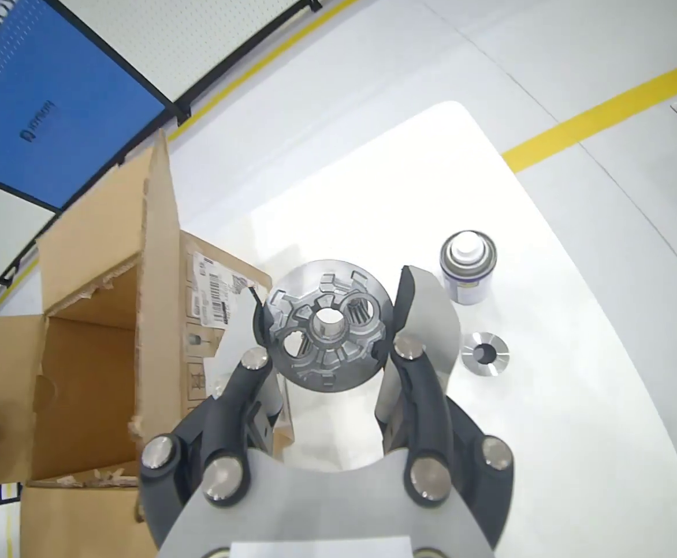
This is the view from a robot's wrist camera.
Range to the metal hub at [315, 366] in cm? Leave out the unit. 11.1
Range to point [466, 371] in cm? Leave out the unit. 28.5
Range to point [401, 438] in cm? Leave out the unit. 7.1
Range to point [301, 37] in cm? Leave out the unit. 175.3
Range to point [382, 103] in cm? Leave out the unit. 129.4
Range to point [347, 146] in cm? Leave out the unit. 129.5
